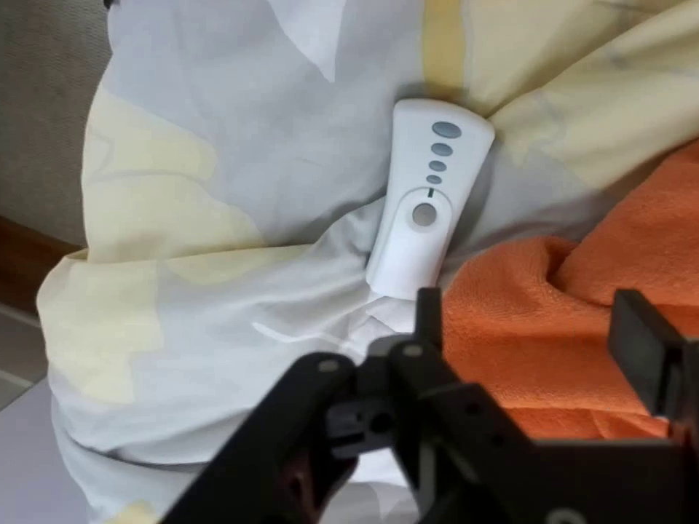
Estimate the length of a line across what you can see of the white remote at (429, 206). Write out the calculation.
Actual size ≈ 12.9 cm
Endpoints: (413, 299), (447, 103)
Apparent size = √((447 − 413)² + (299 − 103)²) = 199 px
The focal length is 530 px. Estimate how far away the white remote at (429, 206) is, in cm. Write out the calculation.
Distance from the camera = focal length × actual size ÷ apparent size = 530 × 12.9 ÷ 199 = 34.4 cm
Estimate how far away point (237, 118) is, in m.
0.333
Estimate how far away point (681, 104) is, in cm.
29.0
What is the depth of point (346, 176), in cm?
34.2
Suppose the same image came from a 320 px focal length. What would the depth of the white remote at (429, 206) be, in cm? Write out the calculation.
Distance from the camera = focal length × actual size ÷ apparent size = 320 × 12.9 ÷ 199 = 20.7 cm
